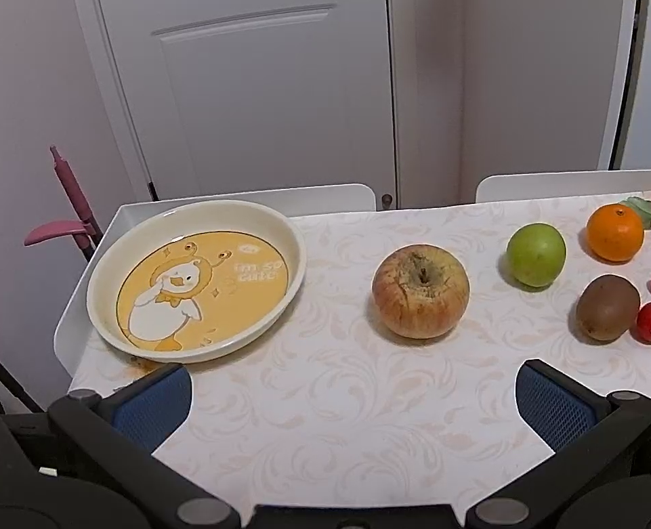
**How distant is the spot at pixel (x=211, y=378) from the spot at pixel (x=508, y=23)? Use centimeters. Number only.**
81.0

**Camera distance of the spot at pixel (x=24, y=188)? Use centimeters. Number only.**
96.1

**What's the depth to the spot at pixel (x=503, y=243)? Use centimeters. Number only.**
46.0

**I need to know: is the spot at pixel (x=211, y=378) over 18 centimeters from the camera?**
Yep.

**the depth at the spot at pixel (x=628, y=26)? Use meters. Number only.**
0.430

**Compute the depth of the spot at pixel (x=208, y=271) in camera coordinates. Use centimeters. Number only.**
46.9

